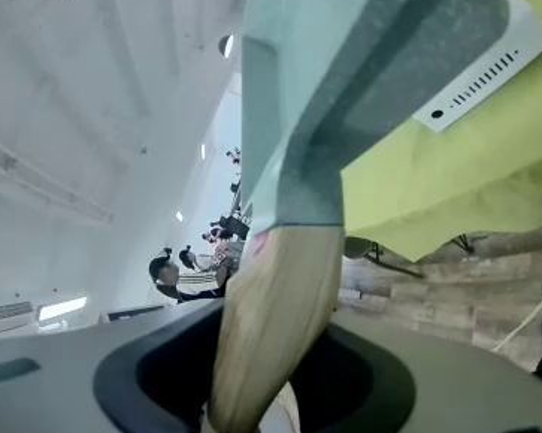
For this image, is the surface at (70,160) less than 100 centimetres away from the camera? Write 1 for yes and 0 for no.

0

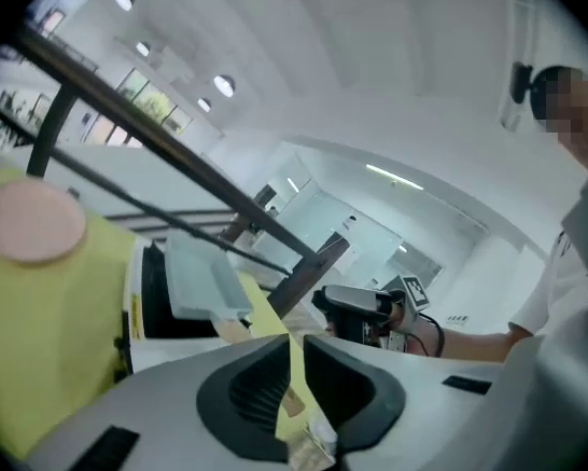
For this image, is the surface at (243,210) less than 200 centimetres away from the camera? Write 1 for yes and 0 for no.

1

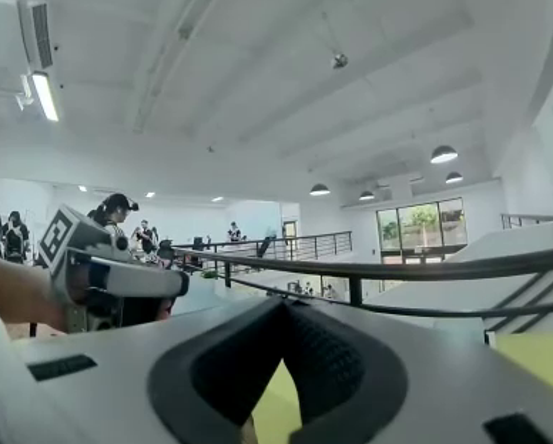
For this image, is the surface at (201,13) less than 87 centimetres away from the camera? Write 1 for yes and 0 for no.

0

